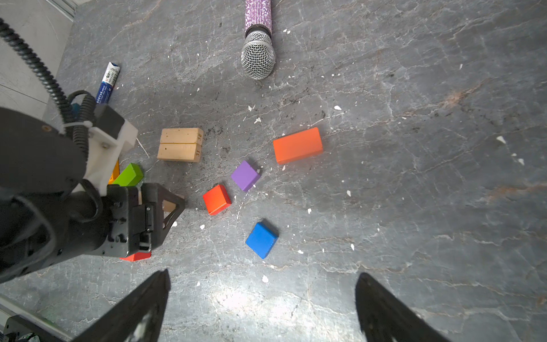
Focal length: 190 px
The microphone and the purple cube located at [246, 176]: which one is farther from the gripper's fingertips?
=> the microphone
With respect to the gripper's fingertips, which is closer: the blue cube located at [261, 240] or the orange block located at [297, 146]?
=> the blue cube
